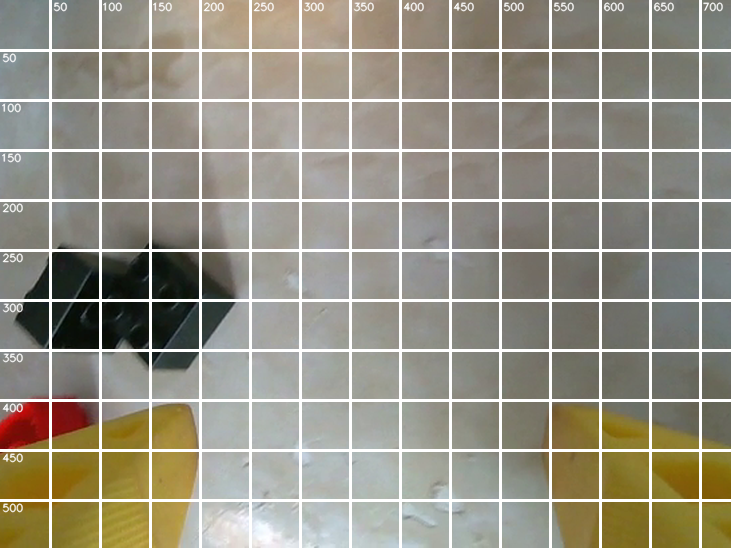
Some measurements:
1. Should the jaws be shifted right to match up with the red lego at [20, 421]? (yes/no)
No
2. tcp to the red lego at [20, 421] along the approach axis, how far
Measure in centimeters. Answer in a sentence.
Projected onto the approach axis, the distance from the fingertips to the red lego at [20, 421] comes to 6.6 centimetres.
